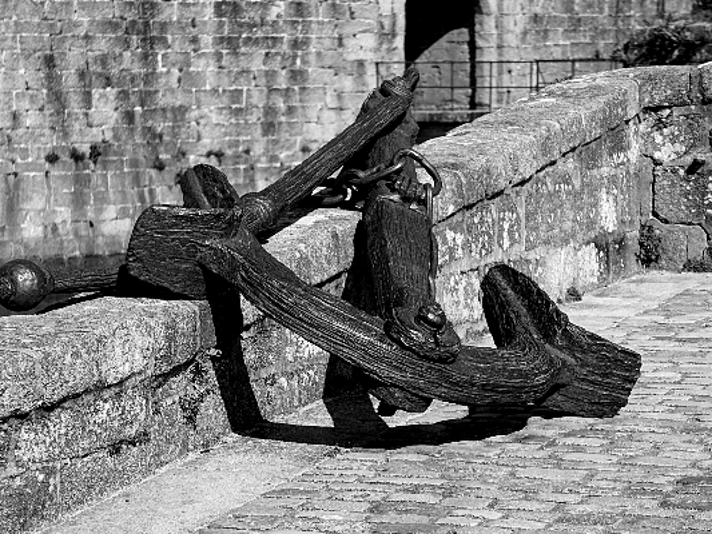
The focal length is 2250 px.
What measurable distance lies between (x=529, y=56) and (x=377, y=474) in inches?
1105

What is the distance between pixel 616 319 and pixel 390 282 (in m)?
2.95

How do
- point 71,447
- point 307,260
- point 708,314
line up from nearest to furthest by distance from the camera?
1. point 71,447
2. point 307,260
3. point 708,314

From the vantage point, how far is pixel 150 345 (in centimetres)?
628

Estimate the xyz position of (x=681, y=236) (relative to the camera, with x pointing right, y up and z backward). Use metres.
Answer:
(1.64, 0.15, -11.32)

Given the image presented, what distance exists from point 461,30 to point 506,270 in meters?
27.3

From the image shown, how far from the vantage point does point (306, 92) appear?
30343 millimetres

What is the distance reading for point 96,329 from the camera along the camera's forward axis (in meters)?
6.01

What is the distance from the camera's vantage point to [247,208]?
6715 mm

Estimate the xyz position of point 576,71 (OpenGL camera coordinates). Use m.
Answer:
(3.40, 3.02, -34.79)

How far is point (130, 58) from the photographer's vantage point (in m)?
28.2

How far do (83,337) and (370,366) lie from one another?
2.63 feet

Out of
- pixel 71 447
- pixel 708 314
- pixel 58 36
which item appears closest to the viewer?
pixel 71 447

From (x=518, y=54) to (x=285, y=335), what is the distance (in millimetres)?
26851

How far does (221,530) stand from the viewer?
18.4 ft

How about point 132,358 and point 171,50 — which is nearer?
point 132,358

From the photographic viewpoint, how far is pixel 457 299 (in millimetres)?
8870

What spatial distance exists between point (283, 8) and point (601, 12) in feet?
24.3

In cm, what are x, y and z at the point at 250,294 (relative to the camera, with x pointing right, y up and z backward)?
(-30, -8, -631)

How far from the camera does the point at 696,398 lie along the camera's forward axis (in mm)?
7549

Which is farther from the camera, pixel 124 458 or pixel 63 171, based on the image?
pixel 63 171

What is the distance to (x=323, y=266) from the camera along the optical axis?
7540mm

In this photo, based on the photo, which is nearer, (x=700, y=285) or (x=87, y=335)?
(x=87, y=335)
